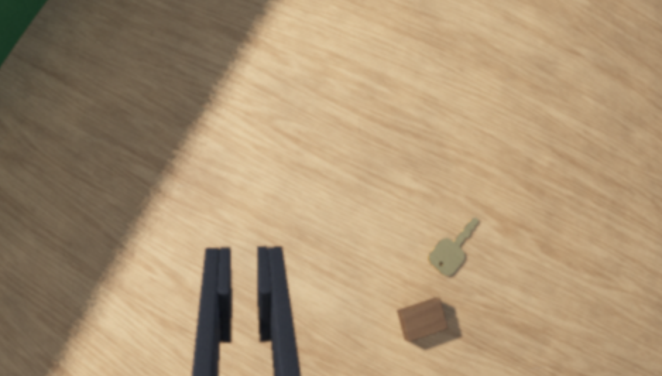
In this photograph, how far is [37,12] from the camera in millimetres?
425

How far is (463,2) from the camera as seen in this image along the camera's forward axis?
1.436ft

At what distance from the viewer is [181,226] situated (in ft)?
1.243

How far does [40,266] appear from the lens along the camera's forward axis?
14.34 inches

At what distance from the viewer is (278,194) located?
0.388 m

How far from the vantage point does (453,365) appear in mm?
360

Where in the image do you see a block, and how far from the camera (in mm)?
(422, 320), 348 mm

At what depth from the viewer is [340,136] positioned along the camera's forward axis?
1.316ft

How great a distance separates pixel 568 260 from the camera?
38.1 centimetres

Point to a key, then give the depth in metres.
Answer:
(450, 250), 0.378 metres
